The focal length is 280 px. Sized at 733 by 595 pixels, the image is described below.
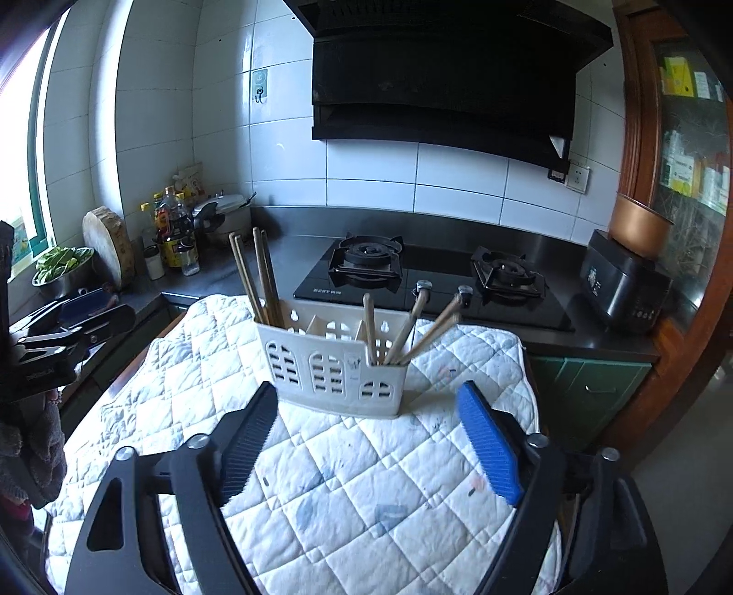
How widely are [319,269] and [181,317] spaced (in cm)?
40.8

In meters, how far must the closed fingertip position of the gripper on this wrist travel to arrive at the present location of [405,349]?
0.21

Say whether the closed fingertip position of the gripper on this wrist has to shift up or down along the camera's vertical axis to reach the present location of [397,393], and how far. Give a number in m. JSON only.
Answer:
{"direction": "down", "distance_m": 0.069}

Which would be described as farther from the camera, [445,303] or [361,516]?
[445,303]

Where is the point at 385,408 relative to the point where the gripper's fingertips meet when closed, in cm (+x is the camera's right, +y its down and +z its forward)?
(2.7, 9.6, 24.0)

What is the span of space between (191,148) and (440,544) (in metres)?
1.49

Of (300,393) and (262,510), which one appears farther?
(300,393)

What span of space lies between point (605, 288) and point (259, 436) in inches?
34.60

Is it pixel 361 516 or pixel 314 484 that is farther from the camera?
pixel 314 484

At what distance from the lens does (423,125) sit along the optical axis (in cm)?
74.3

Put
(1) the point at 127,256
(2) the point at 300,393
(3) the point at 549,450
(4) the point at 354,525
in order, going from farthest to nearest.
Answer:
(1) the point at 127,256 → (2) the point at 300,393 → (4) the point at 354,525 → (3) the point at 549,450

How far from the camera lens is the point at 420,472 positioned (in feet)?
1.00

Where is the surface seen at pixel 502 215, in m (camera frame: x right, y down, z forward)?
(0.503, -0.354, 0.907)

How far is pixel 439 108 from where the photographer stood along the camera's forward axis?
678mm

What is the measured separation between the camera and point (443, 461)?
1.040 feet

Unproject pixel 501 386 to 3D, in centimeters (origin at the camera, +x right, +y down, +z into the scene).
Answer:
(22.8, 12.5, 42.1)

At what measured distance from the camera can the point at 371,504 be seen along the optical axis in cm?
27.0

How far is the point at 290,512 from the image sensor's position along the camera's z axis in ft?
0.84

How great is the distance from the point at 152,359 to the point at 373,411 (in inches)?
17.02

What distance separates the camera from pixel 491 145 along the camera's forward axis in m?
0.73

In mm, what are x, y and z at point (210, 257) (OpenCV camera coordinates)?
(-556, -195, 895)

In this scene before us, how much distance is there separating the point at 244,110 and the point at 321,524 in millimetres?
1267

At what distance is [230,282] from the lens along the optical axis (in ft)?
2.46

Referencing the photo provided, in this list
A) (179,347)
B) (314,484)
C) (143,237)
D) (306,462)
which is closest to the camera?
(314,484)

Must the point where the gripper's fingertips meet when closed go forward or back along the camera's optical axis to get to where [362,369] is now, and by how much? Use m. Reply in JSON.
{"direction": "forward", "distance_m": 0.197}

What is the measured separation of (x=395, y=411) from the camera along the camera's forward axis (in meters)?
0.38

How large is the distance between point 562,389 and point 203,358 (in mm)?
861
